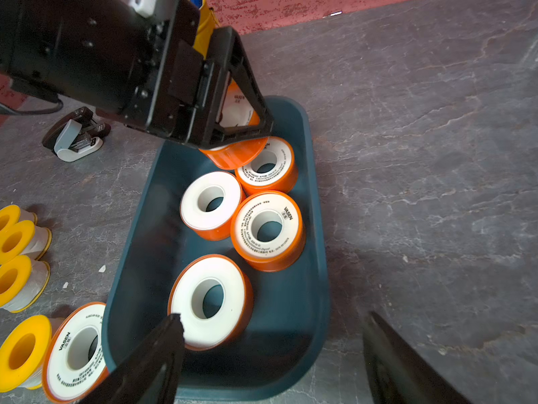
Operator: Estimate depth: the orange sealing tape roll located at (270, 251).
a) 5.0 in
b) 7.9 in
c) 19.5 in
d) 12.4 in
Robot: b)
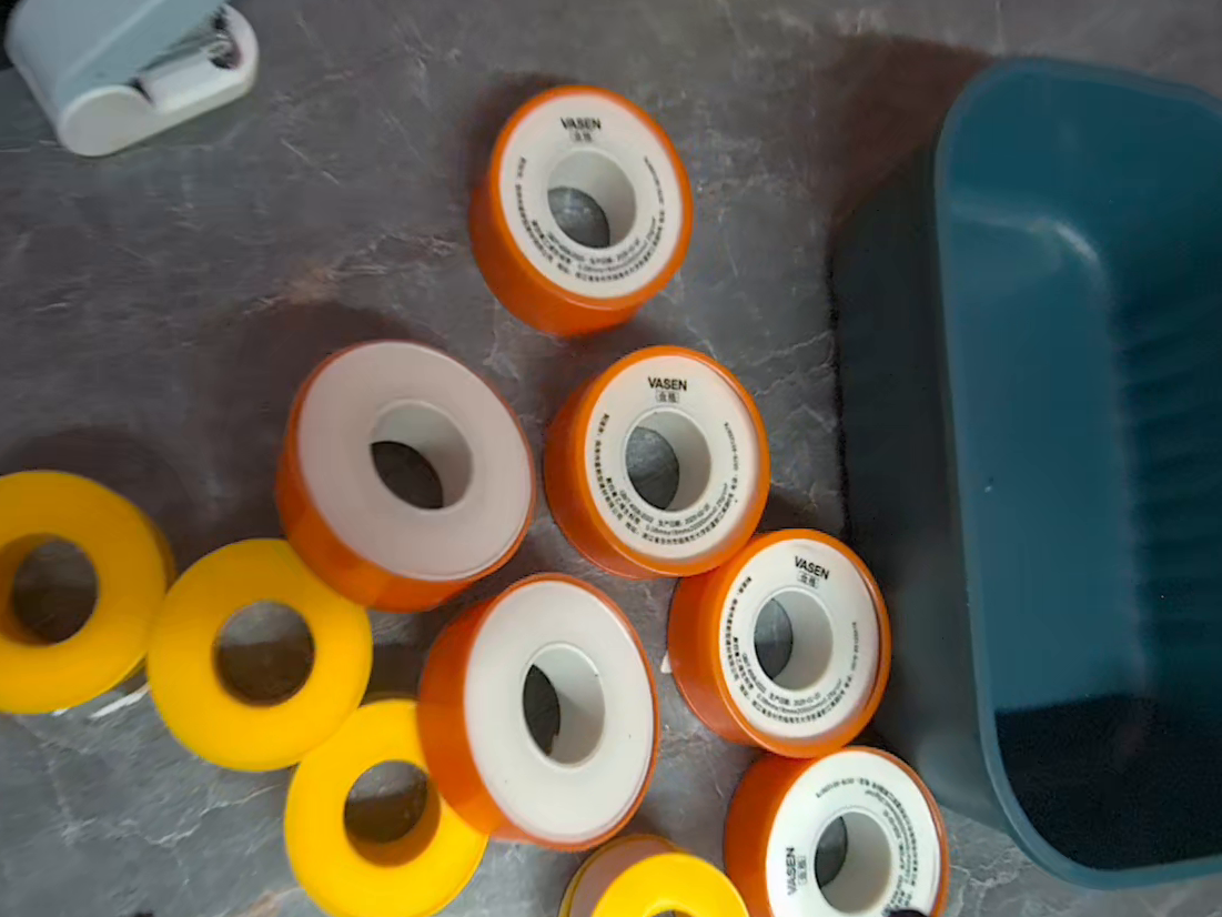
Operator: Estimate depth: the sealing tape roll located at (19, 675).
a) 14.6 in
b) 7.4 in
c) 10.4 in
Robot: b)
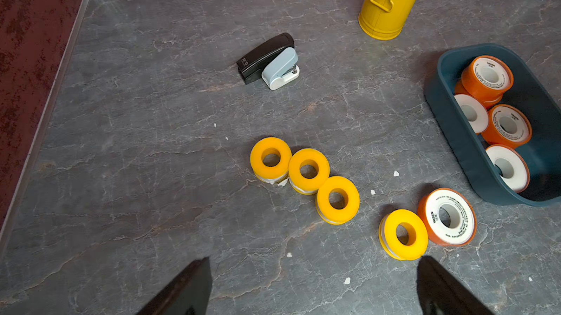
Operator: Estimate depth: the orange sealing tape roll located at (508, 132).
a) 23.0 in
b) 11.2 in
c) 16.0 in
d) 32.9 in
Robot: c)
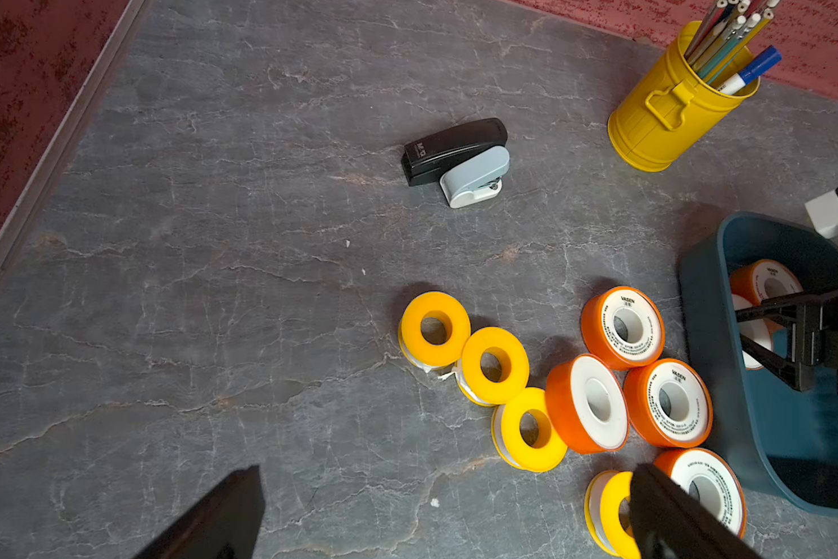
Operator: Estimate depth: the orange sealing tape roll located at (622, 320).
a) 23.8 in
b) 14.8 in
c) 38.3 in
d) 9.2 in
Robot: b)
